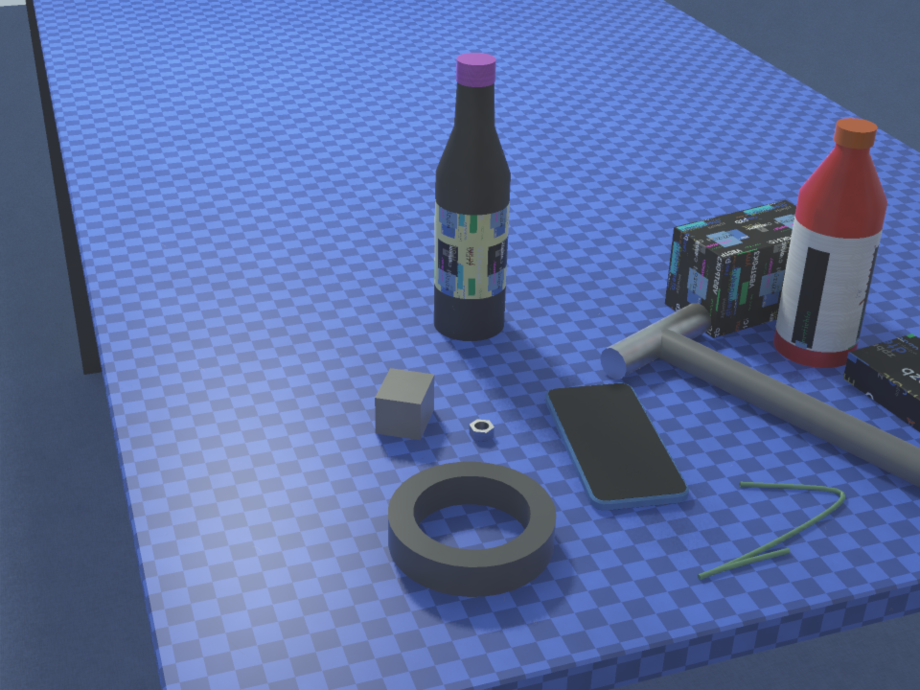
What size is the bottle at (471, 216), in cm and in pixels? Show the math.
True span ~ 23.5 cm
Edge pixels: (470, 340), (474, 53)
Span in the image = sqrt((474 - 470)**2 + (340 - 53)**2) = 287 px
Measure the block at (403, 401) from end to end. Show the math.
True span ~ 5.0 cm
Edge pixels: (399, 436), (408, 371)
Span in the image = sqrt((408 - 399)**2 + (436 - 371)**2) = 66 px
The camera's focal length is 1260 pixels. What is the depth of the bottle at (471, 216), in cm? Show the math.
Distance from the camera = focal length * true span / span in the image = 1260 * 23.5 / 287 = 103.2 cm
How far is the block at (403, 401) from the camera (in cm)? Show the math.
Distance from the camera = focal length * true span / span in the image = 1260 * 5.0 / 66 = 95.5 cm
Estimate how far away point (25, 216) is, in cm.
329.1
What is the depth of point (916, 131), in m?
3.94
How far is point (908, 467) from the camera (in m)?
0.88
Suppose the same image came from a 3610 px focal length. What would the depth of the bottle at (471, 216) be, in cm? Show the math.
Distance from the camera = focal length * true span / span in the image = 3610 * 23.5 / 287 = 295.6 cm
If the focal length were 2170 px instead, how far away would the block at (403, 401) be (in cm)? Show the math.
Distance from the camera = focal length * true span / span in the image = 2170 * 5.0 / 66 = 164.4 cm
